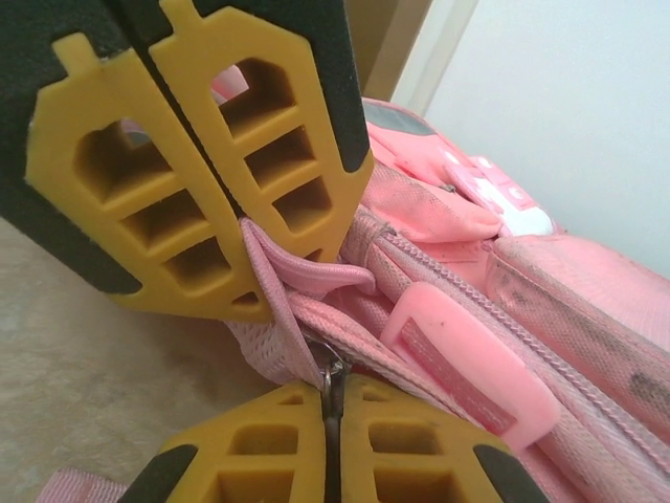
Q: Checking: how far is point (x=638, y=50) from my camera right now?
A: 18.4 inches.
Q: Checking: how far is point (x=552, y=147) from my camera right now?
A: 21.4 inches.
Q: Checking: how far is point (x=249, y=367) from my camera right now?
A: 7.2 inches.
Q: Checking: how far is point (x=594, y=80) from my camera right now?
A: 19.6 inches.
Q: Checking: how far is point (x=384, y=235) from my camera right now?
A: 3.7 inches.
Q: Checking: how far is point (x=233, y=25) from my camera right now?
A: 2.0 inches.
Q: What's the range from the camera to point (x=328, y=411)?
A: 3.1 inches.
Q: Tell me how far it is between point (x=233, y=25) and point (x=384, y=235).
A: 2.2 inches.
